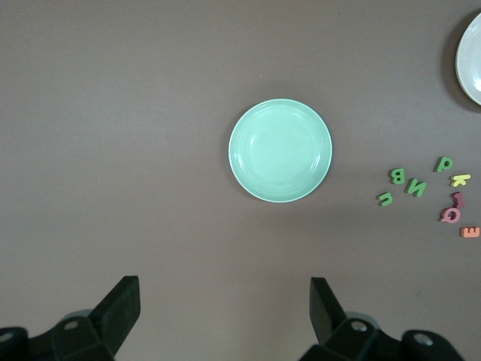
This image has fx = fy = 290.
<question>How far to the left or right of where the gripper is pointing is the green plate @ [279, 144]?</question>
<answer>right: 3.3 in</answer>
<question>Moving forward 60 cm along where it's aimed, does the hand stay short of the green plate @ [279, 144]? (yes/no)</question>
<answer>no</answer>
